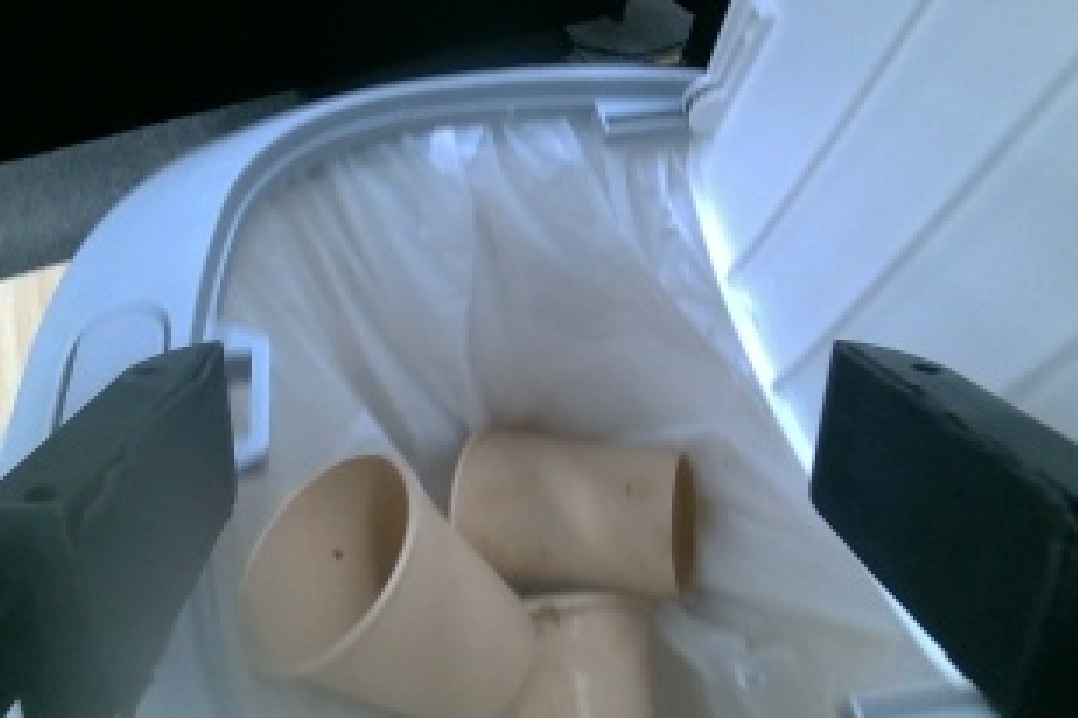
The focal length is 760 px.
Prompt: Along its longest axis, how long is the beige container at (575, 509) (centimeters)? Just the number.
Response: 9.2

Prompt: How wide does the hand have to open to take the beige container at (575, 509) (centimeters)? Just the number.
Response: 5.3

